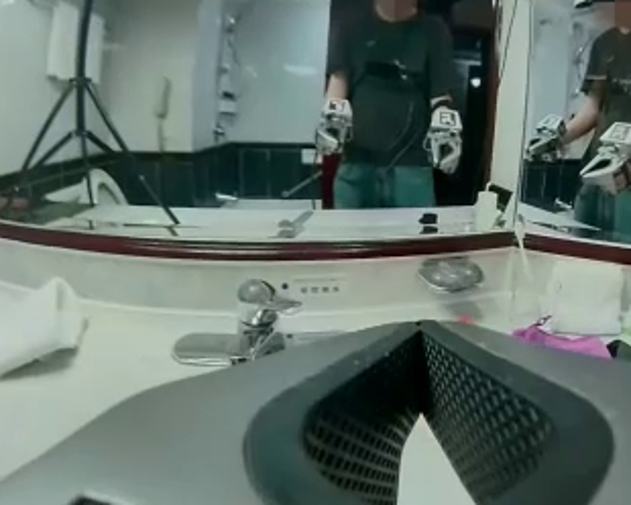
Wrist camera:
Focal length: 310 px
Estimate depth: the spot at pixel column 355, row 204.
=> 1.11 meters
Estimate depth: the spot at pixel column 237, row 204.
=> 2.53 meters
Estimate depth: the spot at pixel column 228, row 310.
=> 0.56 meters
